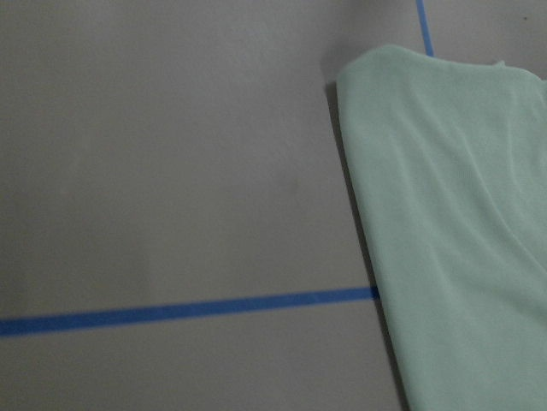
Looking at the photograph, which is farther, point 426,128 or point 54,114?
point 426,128

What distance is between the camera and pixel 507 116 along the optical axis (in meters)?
0.433

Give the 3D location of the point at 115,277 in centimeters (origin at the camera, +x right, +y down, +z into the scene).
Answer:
(-9.6, 4.3, 24.2)

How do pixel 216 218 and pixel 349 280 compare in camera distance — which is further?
pixel 349 280

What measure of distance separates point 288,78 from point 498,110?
0.823ft

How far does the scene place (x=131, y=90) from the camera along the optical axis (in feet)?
0.911

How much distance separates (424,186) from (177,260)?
22.8 cm

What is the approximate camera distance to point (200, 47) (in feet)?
1.012

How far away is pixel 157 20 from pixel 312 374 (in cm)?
28.1

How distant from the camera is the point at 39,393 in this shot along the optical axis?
0.213 m

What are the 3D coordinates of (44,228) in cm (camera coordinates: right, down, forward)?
(-13.6, 1.2, 23.5)

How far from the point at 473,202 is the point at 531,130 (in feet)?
0.478

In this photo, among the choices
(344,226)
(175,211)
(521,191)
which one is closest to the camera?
(175,211)

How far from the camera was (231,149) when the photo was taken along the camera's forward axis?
29.5cm

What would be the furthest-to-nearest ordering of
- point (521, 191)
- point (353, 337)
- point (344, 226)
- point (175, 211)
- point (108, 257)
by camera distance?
point (521, 191)
point (344, 226)
point (353, 337)
point (175, 211)
point (108, 257)

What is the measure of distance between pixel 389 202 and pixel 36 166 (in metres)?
0.262

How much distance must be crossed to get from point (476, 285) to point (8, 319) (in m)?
0.346

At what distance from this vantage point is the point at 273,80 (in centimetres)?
32.6

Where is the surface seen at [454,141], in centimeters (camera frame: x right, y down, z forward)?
(17.6, -6.4, 38.8)

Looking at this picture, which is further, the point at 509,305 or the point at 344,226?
the point at 509,305

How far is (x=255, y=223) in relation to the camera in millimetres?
286

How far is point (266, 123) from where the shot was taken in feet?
1.024

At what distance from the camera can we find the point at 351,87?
1.168ft
